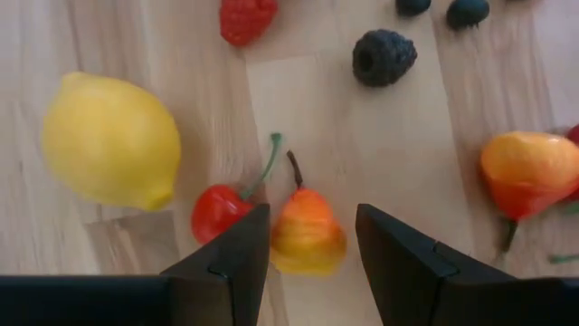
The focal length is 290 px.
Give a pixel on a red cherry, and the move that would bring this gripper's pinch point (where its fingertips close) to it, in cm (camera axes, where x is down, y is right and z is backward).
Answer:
[217,213], offset (-0.1, -3.8, -0.2)

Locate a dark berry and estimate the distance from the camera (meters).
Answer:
(384, 56), 0.114 meters

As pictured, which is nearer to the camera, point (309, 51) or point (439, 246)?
point (439, 246)

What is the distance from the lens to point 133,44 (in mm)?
132

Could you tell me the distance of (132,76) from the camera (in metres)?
0.13

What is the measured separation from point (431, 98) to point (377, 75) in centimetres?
3.1

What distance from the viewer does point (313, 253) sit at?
10.5 cm

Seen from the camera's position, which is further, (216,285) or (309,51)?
(309,51)

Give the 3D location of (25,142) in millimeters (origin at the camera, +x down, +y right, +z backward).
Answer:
(-10, -120, -131)

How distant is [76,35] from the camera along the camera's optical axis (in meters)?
0.13

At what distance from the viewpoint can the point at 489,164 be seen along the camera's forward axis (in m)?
0.12

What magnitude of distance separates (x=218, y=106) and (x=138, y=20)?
0.180ft

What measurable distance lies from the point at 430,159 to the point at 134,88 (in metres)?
0.12

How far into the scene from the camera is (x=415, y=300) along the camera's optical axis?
6.7 cm

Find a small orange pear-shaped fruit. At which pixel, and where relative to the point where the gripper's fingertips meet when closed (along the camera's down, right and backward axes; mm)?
(306,237), offset (7, -5, 5)

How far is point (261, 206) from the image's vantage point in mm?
101

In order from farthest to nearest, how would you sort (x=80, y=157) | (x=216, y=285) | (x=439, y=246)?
1. (x=80, y=157)
2. (x=439, y=246)
3. (x=216, y=285)

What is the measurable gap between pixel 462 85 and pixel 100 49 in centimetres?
16.4

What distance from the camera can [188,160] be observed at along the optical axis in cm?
13.0

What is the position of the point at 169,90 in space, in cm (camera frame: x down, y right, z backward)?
(-3.4, -5.5, -13.1)

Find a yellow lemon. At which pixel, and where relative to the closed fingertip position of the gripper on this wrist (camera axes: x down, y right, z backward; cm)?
[110, 140], offset (-2.7, -6.8, 1.6)
